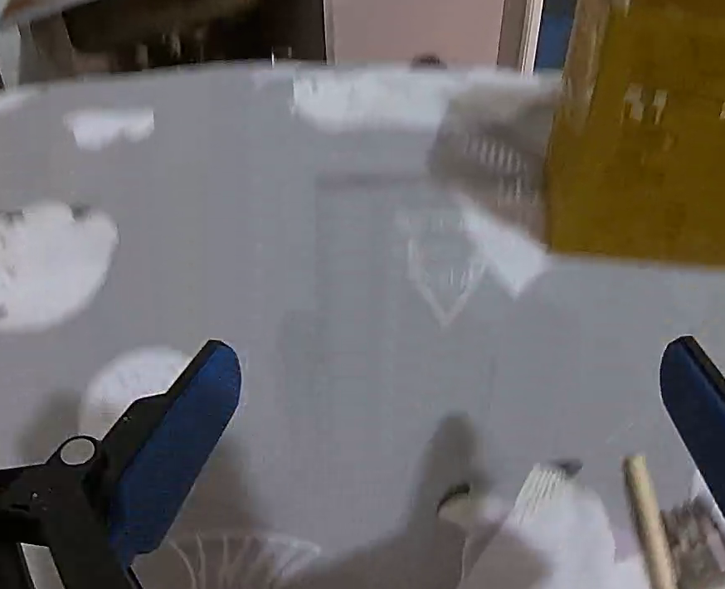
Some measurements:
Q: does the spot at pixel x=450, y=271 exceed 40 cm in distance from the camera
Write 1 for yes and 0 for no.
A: 0
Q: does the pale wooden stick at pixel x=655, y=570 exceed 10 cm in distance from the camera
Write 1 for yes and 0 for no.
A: 1
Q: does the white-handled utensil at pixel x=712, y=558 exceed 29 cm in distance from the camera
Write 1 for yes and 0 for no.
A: 0
